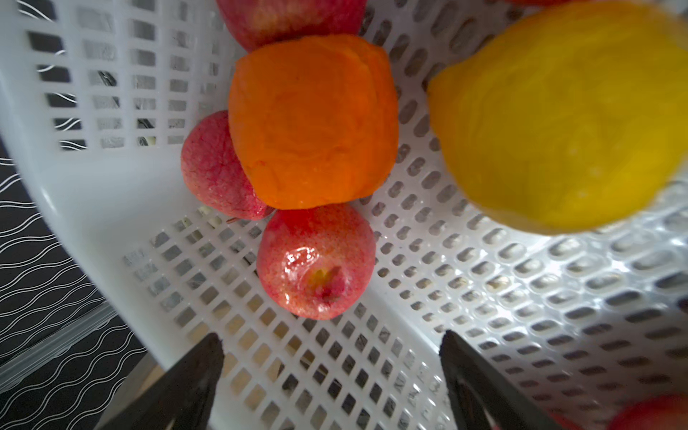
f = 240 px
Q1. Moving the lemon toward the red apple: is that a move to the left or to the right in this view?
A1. Left.

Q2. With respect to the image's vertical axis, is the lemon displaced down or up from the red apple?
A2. Up.

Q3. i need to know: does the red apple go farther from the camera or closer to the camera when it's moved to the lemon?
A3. Closer.

